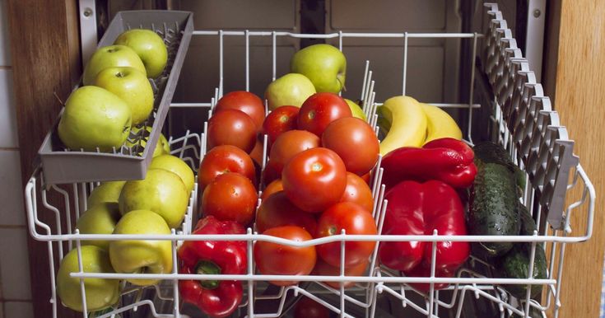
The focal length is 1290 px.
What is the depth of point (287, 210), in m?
1.228
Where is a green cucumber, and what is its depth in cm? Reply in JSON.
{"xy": [494, 206], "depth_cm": 125.0}
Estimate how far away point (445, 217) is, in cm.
126.9
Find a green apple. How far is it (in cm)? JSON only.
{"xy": [141, 248], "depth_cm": 118.1}
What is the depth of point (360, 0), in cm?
159.2
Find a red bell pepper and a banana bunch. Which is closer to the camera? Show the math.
Red bell pepper: at (424, 221), depth ≈ 128.8 cm
Banana bunch: at (412, 123), depth ≈ 143.6 cm
Compare the depths: 128.8 < 143.6
Closer: red bell pepper
